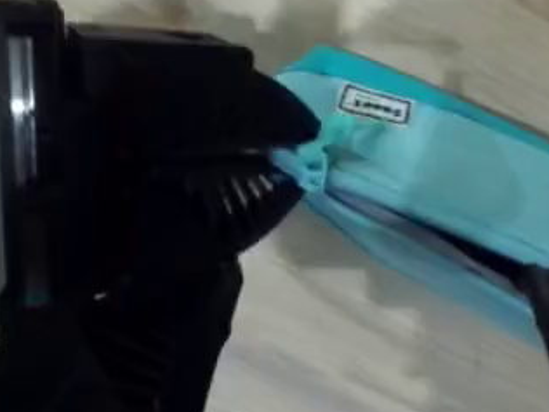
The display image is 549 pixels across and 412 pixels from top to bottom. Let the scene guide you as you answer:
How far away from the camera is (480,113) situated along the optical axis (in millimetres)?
304

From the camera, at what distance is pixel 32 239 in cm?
18.9

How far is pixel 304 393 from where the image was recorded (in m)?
0.381

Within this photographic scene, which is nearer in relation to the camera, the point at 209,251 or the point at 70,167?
the point at 70,167

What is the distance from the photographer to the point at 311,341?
1.218ft

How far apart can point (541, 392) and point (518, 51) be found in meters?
0.198

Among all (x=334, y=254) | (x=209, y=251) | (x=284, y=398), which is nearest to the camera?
(x=209, y=251)

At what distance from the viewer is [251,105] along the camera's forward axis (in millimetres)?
223

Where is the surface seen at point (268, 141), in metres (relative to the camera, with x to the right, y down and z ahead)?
(-0.002, -0.023, 0.232)

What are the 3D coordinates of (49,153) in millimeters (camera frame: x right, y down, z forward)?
(-60, -14, 186)

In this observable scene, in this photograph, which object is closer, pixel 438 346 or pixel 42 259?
pixel 42 259

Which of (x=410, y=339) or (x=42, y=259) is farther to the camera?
(x=410, y=339)

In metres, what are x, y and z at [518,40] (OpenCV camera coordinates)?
(0.123, -0.084, 0.309)

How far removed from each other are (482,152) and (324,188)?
0.076 metres

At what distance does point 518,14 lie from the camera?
12.04 inches

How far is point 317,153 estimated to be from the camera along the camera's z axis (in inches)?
9.78

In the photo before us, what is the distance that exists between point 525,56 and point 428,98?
5.9 centimetres

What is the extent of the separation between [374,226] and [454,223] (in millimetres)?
41

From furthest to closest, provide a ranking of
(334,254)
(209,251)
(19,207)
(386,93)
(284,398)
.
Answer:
(284,398) → (334,254) → (386,93) → (209,251) → (19,207)

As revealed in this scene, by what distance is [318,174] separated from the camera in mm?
248

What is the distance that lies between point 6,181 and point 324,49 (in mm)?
181

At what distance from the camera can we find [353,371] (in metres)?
0.372

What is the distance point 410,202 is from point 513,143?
0.075m
